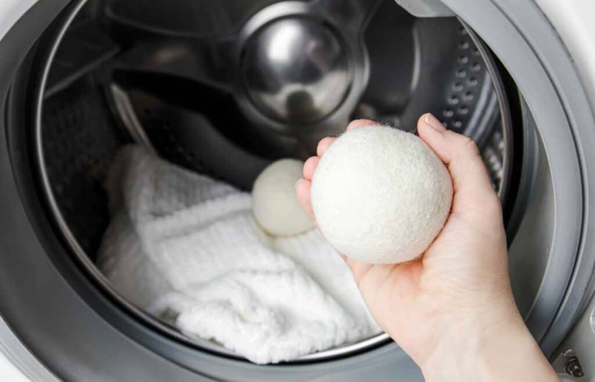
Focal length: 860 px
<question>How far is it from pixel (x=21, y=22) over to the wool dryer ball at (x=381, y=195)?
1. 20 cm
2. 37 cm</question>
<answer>1. 20 cm</answer>
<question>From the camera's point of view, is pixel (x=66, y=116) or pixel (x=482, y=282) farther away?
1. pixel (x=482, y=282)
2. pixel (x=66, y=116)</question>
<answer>2. pixel (x=66, y=116)</answer>
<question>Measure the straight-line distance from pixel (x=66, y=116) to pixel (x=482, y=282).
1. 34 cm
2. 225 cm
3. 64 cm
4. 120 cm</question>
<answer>1. 34 cm</answer>
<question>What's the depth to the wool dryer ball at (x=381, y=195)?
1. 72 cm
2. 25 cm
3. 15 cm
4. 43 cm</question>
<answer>4. 43 cm</answer>
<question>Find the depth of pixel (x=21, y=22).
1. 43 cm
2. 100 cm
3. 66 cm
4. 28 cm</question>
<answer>1. 43 cm</answer>
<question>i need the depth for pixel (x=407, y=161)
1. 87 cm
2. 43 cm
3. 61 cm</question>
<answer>2. 43 cm</answer>
